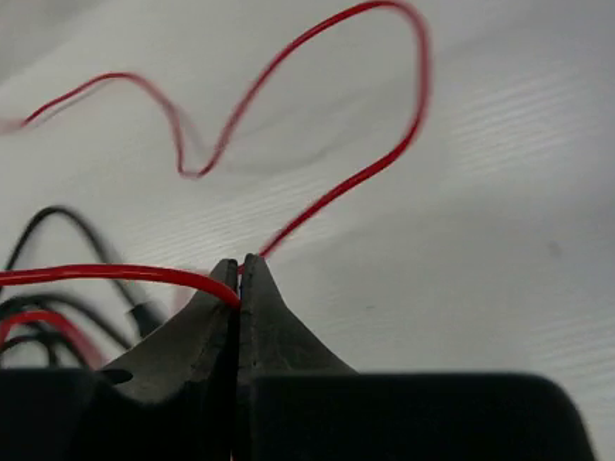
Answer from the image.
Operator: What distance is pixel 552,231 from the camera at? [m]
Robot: Roughly 0.265 m.
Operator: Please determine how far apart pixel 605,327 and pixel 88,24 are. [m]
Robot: About 0.322 m, straight-line.
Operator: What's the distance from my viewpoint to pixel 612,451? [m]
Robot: Pixel 612,451 sits about 0.265 m away.
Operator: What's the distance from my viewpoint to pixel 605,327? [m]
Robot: Roughly 0.262 m from the viewpoint.
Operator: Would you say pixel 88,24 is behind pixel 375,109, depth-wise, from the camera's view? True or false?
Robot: true
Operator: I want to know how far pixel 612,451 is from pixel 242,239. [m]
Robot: I get 0.200 m.
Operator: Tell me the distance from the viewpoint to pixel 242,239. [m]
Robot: The depth is 0.307 m.
